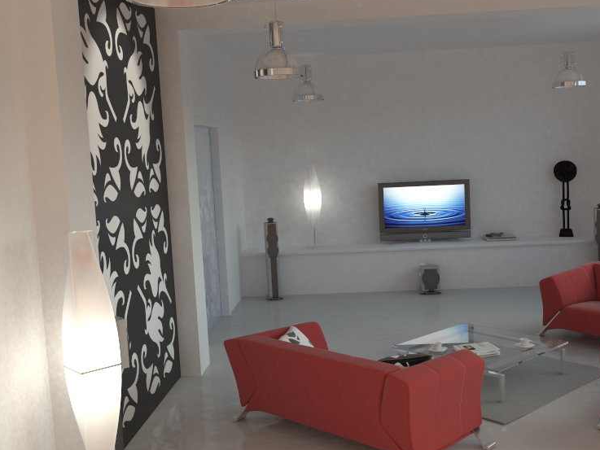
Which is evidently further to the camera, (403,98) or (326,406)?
(403,98)

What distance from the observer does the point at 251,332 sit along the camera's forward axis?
8629mm

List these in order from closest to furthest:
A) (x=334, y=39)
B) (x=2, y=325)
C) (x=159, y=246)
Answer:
1. (x=2, y=325)
2. (x=159, y=246)
3. (x=334, y=39)

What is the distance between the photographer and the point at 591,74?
10.5 m

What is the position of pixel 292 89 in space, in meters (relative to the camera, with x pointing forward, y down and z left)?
(10.94, -2.05, 0.11)

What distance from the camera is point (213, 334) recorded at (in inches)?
339

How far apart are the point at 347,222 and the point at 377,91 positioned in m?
2.04

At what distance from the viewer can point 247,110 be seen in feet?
36.2

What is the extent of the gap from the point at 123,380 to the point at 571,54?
5999mm

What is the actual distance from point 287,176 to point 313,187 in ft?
1.93

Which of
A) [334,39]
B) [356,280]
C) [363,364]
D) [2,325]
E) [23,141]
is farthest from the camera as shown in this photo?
[356,280]

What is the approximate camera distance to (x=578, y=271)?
772 cm

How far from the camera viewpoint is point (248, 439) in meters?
5.44

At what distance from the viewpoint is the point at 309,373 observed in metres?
5.03

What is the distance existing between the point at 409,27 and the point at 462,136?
2.82m

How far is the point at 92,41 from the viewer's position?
5122mm

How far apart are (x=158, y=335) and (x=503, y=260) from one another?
19.0 ft

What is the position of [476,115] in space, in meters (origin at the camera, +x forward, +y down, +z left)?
(10.75, -1.65, -2.65)

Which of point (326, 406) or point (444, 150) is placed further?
point (444, 150)

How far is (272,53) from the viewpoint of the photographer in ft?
17.7

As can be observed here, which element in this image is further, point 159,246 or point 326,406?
point 159,246

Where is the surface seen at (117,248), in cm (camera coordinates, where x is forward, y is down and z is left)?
(545, 18, 136)

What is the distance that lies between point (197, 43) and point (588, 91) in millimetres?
5875
